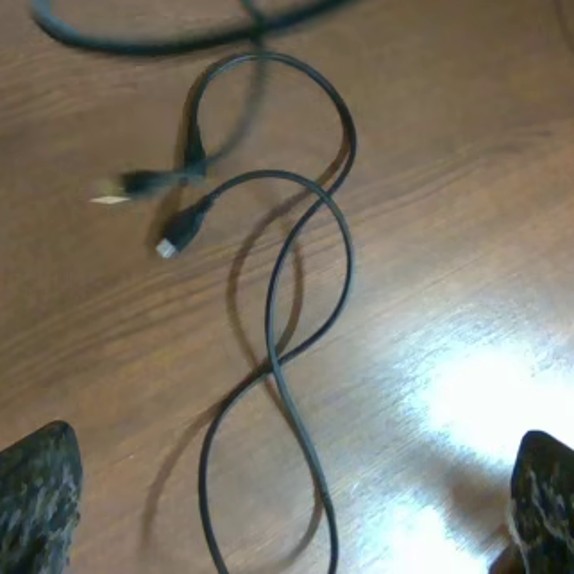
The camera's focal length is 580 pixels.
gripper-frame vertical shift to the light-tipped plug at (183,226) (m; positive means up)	-0.098
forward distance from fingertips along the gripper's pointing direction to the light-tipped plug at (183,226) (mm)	321
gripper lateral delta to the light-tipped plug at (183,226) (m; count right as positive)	-0.092
